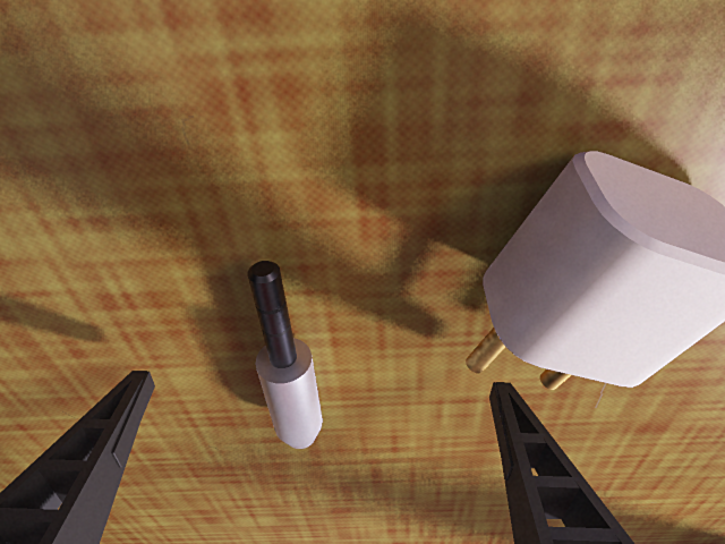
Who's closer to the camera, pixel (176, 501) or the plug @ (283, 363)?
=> the plug @ (283, 363)
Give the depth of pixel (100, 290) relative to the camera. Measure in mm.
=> about 114 mm
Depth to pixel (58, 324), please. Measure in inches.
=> about 4.8 in
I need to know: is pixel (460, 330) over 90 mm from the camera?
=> yes
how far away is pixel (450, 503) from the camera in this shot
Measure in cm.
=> about 20.0 cm
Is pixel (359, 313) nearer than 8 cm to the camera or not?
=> no
